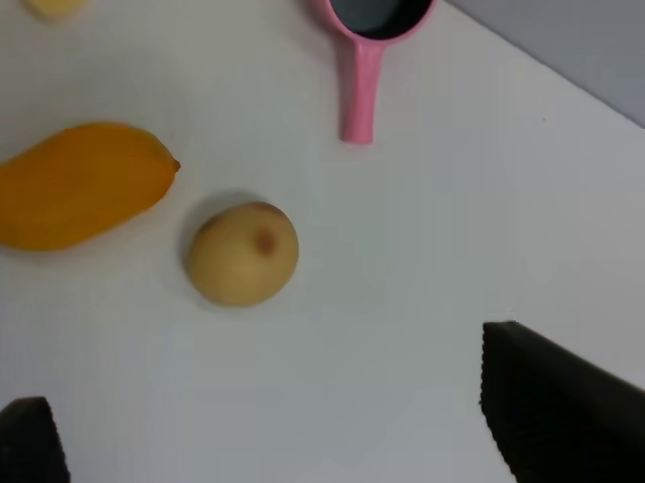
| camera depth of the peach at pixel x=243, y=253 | 34cm. |
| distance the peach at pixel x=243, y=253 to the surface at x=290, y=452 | 15cm. |
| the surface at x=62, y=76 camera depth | 39cm. |
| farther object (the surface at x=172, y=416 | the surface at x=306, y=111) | The surface at x=306, y=111. |
